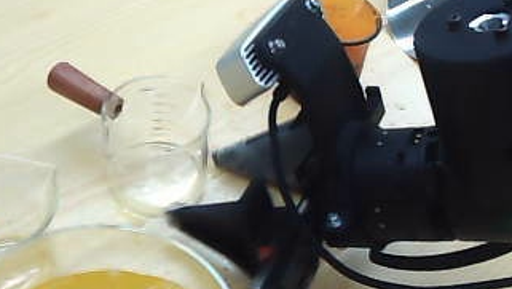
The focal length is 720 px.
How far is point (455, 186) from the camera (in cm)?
32.0
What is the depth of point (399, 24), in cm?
55.3
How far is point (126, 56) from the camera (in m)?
0.508
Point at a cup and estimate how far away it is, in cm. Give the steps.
Position in the image: (155, 117)
Edges: (106, 150), (206, 141)
Apparent span = √((206 - 106)² + (150 - 141)²) = 100 px
Physical span ≈ 6.2 cm
Depth = focal length · physical span / apparent span = 720 · 6.2 / 100 = 44.6 cm
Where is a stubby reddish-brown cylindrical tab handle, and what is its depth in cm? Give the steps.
Position in the image: (66, 80)
Edges: (52, 70), (102, 104)
Apparent span = √((102 - 52)² + (104 - 70)²) = 60 px
Physical span ≈ 3.6 cm
Depth = focal length · physical span / apparent span = 720 · 3.6 / 60 = 43.2 cm
